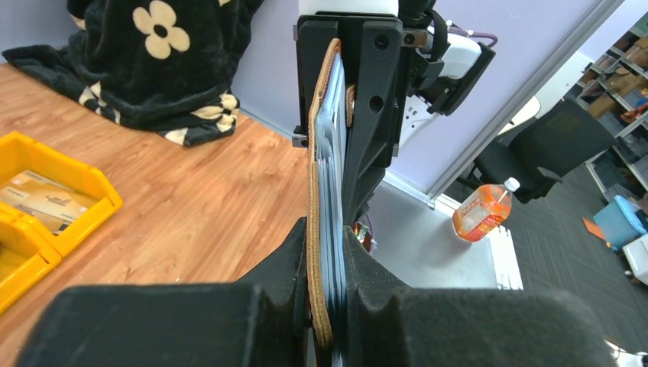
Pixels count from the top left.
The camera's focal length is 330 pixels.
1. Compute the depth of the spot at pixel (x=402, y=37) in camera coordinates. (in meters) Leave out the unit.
0.191
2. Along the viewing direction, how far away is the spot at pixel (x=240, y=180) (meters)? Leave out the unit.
0.726
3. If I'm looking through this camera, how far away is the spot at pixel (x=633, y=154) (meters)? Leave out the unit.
4.026
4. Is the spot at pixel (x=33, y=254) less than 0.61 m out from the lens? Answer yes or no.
Yes
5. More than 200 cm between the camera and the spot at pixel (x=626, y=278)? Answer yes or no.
Yes
